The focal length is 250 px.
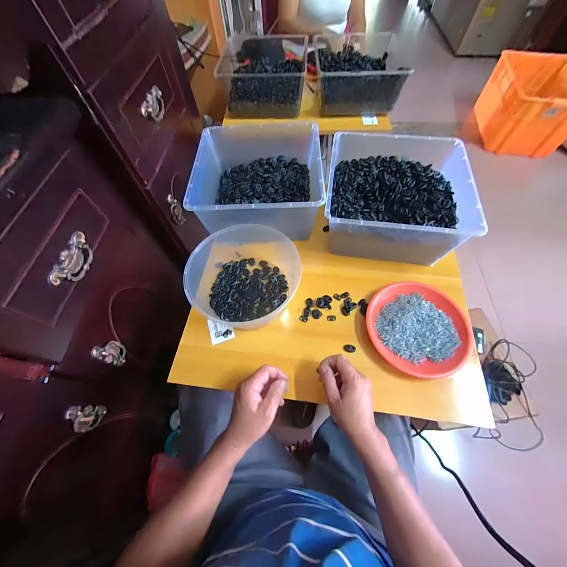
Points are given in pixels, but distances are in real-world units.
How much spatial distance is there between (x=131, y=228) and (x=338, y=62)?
99.7 cm

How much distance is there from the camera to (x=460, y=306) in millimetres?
544

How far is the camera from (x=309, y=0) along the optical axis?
1229 mm

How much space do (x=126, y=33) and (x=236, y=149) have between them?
313mm

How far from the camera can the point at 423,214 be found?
54.4 cm

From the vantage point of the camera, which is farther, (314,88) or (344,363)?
(314,88)

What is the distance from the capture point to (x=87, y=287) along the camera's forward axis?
0.426 meters

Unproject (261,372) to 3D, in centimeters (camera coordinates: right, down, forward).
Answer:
(-3.6, 14.4, 40.8)

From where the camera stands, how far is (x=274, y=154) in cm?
72.0

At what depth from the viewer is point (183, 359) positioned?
1.669 feet

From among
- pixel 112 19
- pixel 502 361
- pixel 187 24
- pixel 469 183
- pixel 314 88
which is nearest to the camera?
pixel 112 19

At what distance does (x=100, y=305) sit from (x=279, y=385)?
14.06 inches

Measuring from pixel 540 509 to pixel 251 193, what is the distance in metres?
1.351

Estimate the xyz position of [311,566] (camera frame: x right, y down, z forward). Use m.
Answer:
(0.030, 0.306, 0.272)

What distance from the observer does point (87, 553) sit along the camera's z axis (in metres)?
0.486

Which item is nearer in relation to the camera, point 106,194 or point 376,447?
point 376,447

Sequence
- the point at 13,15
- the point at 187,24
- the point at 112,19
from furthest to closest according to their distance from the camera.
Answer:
the point at 187,24 > the point at 112,19 > the point at 13,15

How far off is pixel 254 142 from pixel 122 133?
0.360 metres

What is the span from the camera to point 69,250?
375 millimetres

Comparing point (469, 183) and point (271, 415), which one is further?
point (469, 183)

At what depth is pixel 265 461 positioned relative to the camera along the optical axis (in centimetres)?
51.9

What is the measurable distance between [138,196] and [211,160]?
9.92 inches

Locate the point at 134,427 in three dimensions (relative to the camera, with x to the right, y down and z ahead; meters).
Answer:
(-0.358, 0.344, 0.603)
